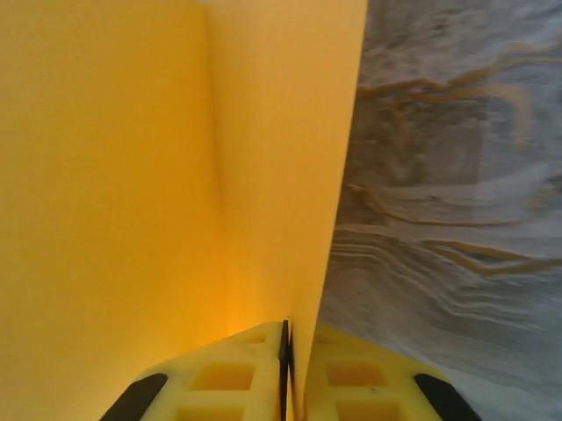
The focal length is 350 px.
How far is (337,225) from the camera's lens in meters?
0.102

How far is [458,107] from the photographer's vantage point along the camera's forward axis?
7.6 centimetres

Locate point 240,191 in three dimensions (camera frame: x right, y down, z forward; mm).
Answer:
(-17, -7, 127)

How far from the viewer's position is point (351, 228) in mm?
99

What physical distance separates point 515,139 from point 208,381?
0.079m

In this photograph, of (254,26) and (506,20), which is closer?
(506,20)

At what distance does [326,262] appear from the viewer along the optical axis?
4.20 inches

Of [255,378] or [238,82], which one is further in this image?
[238,82]

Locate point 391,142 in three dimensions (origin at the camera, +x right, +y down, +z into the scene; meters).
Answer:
(0.027, -0.017, 0.088)

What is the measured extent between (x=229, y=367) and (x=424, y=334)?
0.052 meters

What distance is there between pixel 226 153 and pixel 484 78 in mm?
85

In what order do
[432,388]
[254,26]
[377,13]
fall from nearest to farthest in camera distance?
[432,388], [377,13], [254,26]

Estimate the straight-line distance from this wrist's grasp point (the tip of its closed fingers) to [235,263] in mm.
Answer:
51

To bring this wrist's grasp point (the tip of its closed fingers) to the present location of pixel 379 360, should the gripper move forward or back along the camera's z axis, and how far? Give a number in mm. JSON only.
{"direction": "back", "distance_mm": 23}

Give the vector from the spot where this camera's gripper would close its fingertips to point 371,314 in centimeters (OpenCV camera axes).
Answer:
(2.3, -0.5, 0.6)

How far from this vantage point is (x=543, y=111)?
66 millimetres

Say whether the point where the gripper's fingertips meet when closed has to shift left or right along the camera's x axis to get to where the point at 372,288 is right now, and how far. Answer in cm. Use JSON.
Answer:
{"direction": "right", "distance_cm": 2.3}

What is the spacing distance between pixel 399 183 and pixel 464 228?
1.9 centimetres

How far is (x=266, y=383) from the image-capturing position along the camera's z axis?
61 mm

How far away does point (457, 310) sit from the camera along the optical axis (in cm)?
8.3

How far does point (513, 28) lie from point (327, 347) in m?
0.075

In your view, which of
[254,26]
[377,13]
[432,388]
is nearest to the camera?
[432,388]

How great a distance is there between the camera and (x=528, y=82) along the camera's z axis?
0.067 meters

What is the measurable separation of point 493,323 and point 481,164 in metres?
0.036

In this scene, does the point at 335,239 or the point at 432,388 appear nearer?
the point at 432,388

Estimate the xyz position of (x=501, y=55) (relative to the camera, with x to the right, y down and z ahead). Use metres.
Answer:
(0.044, -0.032, 0.069)

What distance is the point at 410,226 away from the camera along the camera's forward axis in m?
0.088
